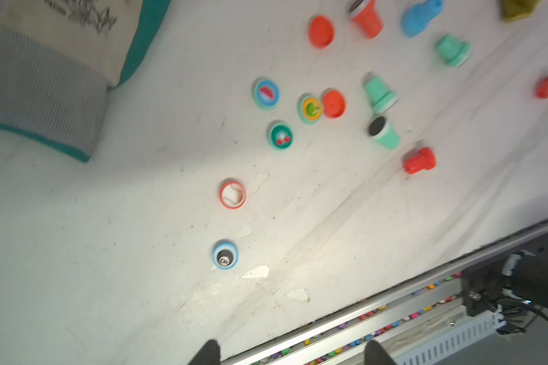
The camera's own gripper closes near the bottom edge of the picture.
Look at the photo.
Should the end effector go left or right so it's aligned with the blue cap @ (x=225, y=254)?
Left
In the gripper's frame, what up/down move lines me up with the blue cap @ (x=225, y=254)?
Down: 6.0 centimetres
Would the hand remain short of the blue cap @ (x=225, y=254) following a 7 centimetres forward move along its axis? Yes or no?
Yes
